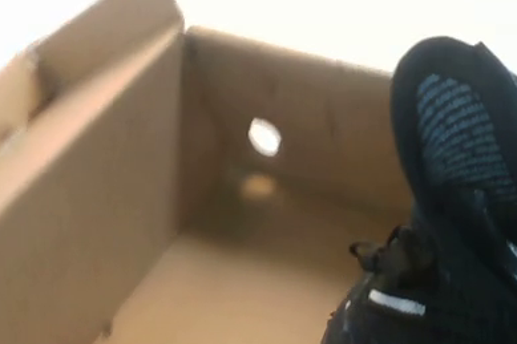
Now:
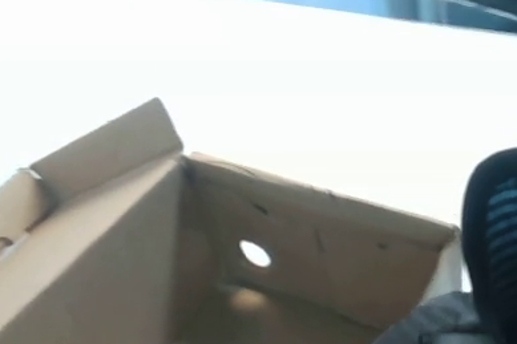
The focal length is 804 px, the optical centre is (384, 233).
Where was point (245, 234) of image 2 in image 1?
[252, 116]
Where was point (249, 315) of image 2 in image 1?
[260, 202]
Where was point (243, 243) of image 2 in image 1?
[251, 126]
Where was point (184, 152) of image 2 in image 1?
[185, 25]
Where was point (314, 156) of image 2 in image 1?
[323, 36]
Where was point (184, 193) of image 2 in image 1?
[186, 71]
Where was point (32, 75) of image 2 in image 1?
out of view
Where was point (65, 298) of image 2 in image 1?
[64, 182]
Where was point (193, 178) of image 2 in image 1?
[196, 54]
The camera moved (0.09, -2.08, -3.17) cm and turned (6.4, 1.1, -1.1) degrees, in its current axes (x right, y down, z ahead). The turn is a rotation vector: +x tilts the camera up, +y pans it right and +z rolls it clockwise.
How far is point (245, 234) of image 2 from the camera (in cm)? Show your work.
Match in image 1: (252, 116)
Lens distortion: small
Corrected for the turn = (252, 116) rotated by (-6.4, -1.1, 1.1) degrees = (239, 204)
Shift in y = 204 - 234 = -30 px
Pixels from centre = 204 - 233 = -29 px
Depth = (focal length * move down - pixels from centre * move ahead) / shift = (804 * (-2.08) - (-29) * (-3.17)) / (-30) = (-1672.32 - 91.93) / (-30) = -1764.25 / (-30) = 58.8 cm
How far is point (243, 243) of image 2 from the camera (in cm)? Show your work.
Match in image 1: (251, 126)
Lens distortion: small
Corrected for the turn = (251, 126) rotated by (-6.4, -1.1, 1.1) degrees = (238, 214)
Shift in y = 214 - 243 = -29 px
Pixels from centre = 214 - 233 = -19 px
Depth = (focal length * move down - pixels from centre * move ahead) / shift = (804 * (-2.08) - (-19) * (-3.17)) / (-29) = (-1672.32 - 60.23) / (-29) = -1732.55 / (-29) = 59.7 cm
